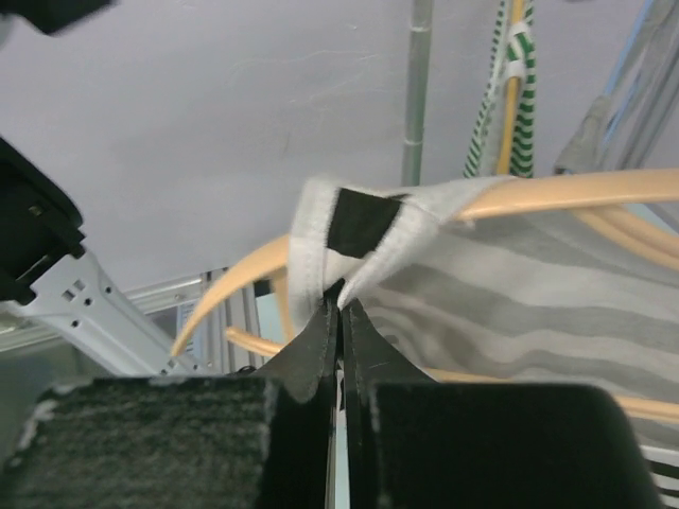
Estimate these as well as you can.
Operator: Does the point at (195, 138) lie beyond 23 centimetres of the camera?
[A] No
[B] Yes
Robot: B
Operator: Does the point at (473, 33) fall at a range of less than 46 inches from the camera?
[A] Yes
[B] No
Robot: A
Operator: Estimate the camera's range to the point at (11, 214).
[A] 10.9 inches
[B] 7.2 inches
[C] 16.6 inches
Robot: A
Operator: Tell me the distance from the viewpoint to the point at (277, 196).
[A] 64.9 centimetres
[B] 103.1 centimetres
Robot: A
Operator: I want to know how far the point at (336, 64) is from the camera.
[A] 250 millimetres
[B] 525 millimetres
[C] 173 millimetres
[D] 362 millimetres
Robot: B
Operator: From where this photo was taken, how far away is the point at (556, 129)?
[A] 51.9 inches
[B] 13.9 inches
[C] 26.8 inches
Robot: C
